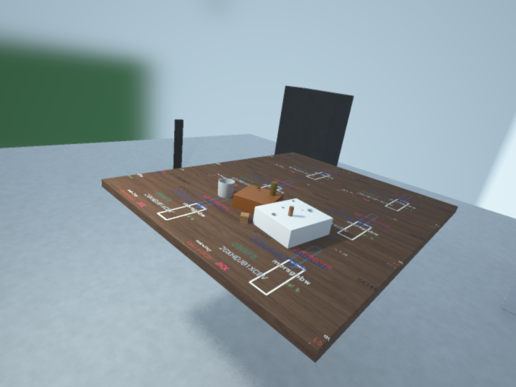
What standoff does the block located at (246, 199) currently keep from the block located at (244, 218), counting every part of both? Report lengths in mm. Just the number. 45
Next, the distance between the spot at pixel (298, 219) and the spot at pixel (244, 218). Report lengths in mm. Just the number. 154
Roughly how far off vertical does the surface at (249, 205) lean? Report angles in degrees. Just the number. 0
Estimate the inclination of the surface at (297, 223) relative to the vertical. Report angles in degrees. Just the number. 89
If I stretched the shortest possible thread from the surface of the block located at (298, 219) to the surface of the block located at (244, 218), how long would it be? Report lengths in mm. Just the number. 15
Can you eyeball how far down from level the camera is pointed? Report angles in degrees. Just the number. 22
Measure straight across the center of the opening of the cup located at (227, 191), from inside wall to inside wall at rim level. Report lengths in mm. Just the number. 51
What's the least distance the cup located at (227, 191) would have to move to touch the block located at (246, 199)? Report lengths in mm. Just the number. 40
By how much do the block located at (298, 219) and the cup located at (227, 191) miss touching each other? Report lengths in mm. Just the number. 177
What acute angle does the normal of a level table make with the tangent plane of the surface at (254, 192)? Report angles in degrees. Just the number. 89
